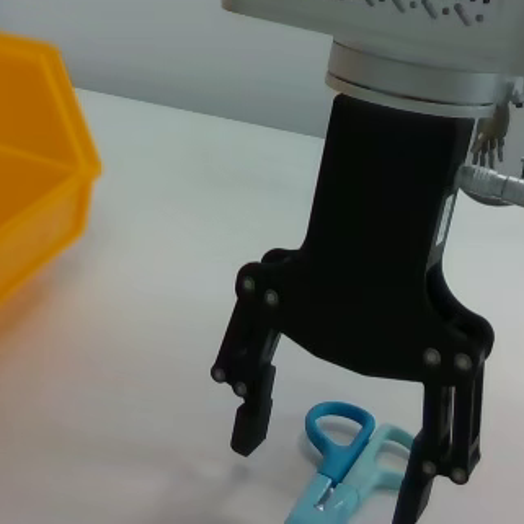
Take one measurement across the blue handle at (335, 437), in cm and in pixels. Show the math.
Real span ≈ 2.7 cm
Edge pixels: (305, 418), (360, 453)
Span in the image = √((360 − 305)² + (453 − 418)²) = 65 px
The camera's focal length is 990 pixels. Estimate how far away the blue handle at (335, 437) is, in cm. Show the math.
Depth = focal length × real span / span in the image = 990 × 2.7 / 65 = 41.1 cm
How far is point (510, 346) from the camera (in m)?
0.52
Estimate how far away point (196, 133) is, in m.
0.79
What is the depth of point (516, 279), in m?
0.60
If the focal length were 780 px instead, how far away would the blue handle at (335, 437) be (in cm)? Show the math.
Depth = focal length × real span / span in the image = 780 × 2.7 / 65 = 32.4 cm
